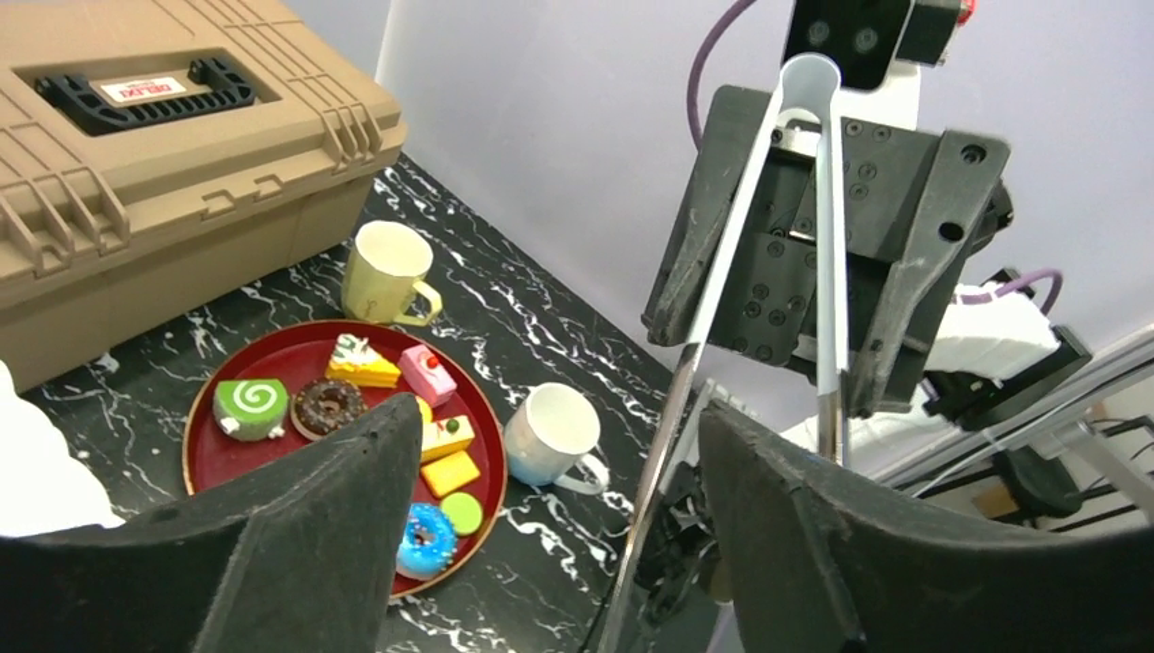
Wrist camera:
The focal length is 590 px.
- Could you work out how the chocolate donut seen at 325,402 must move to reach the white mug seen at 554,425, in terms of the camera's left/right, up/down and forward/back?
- right by 8.8 in, down by 1.3 in and forward by 2.7 in
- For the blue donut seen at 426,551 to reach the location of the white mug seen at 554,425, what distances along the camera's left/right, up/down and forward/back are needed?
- right by 4.5 in, up by 3.8 in and forward by 4.6 in
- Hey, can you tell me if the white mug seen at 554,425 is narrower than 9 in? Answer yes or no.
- yes
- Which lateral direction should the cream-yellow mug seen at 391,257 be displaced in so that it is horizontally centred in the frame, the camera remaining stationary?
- right
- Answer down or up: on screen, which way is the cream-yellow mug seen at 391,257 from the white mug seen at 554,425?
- up
